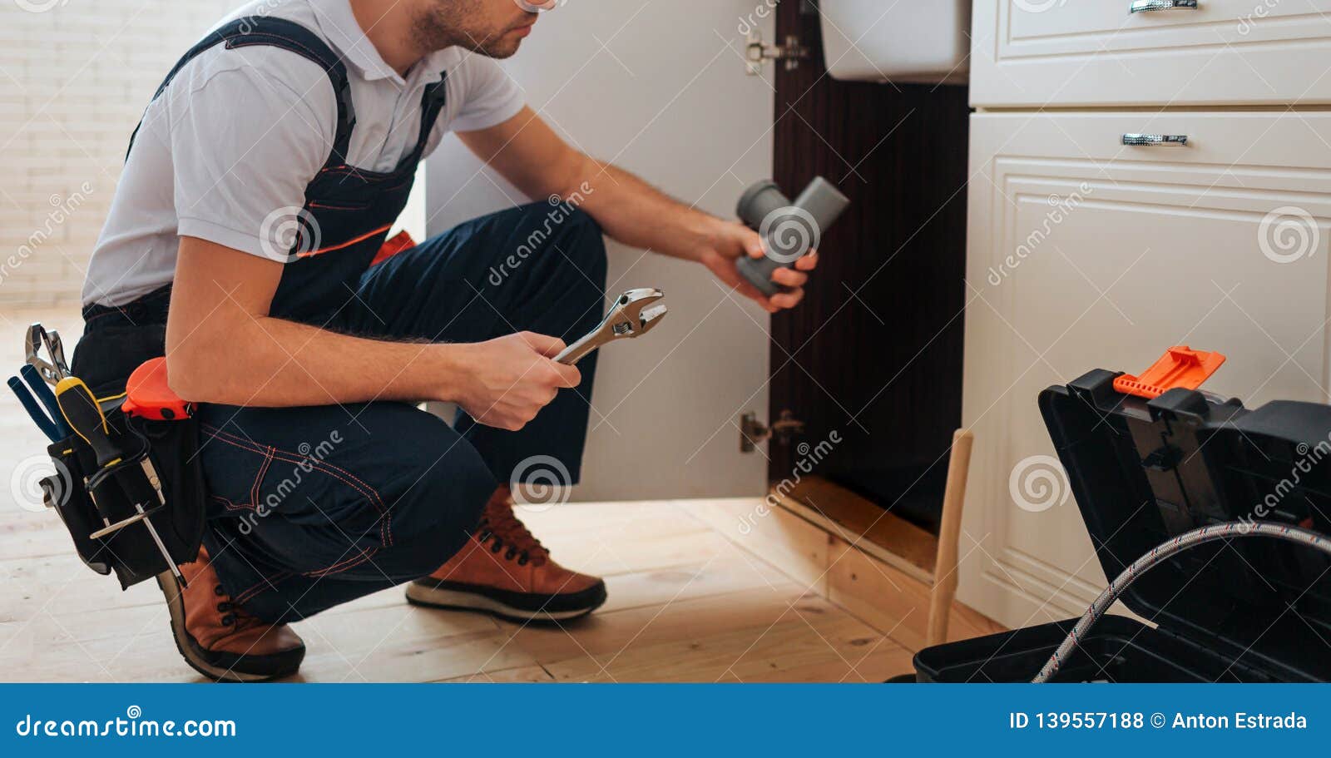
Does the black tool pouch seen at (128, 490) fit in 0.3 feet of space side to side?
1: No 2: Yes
1
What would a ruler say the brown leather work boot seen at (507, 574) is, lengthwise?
1 foot
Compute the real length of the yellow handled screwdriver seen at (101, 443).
1 foot
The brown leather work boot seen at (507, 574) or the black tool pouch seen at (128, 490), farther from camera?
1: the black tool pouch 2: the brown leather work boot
2
